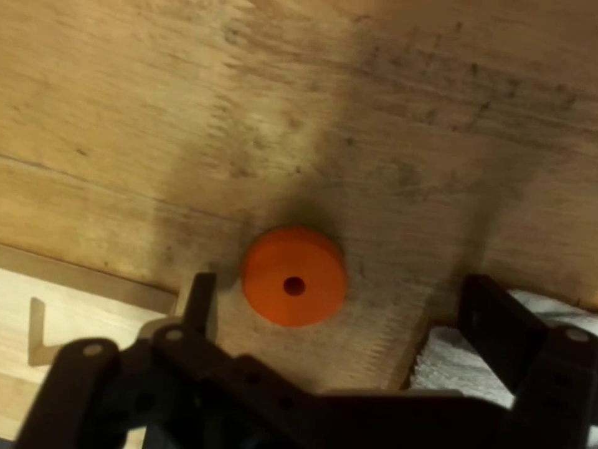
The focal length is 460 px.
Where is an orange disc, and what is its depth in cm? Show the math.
Location: (294, 270)
Edge pixels: (242, 286), (344, 267)
Size in the image = √((344 - 242)² + (286 - 267)²) = 104 px
Actual size ≈ 3.5 cm
Distance = focal length × actual size / size in the image = 460 × 3.5 / 104 = 15.5 cm
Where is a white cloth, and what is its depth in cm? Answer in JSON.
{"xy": [450, 366], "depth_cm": 16.1}
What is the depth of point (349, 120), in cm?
14.0
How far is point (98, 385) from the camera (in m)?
0.097
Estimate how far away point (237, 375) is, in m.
0.092
